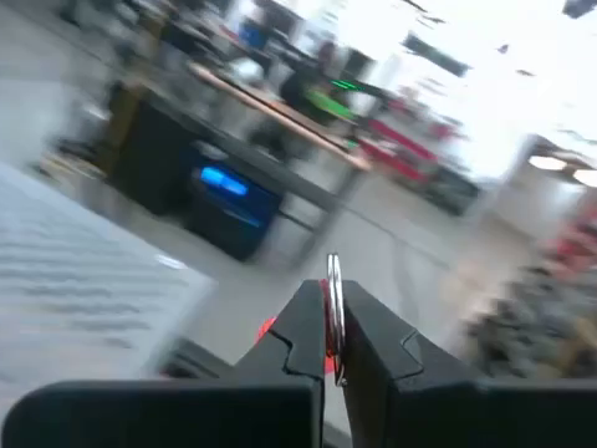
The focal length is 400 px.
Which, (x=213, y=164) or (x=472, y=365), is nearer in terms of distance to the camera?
(x=213, y=164)

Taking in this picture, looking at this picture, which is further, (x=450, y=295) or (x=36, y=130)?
(x=450, y=295)

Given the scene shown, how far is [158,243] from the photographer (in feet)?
7.02

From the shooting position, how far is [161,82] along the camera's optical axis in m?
2.83

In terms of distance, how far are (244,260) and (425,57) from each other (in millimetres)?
3012

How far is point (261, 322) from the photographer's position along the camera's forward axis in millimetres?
2005

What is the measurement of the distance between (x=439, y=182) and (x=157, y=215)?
10.553 ft

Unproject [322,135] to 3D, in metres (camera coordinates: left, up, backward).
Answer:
(-0.157, 0.577, -2.630)

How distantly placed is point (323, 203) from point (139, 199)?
3.654 ft

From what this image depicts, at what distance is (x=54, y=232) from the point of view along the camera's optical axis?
220 mm

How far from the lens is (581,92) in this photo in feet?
12.56

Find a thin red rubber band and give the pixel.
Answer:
(325,290)

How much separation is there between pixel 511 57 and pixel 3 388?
15.209ft

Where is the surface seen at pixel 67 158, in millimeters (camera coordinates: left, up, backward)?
(1375, 389, -2383)

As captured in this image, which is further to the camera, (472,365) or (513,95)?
(513,95)

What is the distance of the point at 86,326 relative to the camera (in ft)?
0.58

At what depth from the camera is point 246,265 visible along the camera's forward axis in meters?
2.42

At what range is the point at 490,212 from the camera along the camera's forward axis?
4.40m
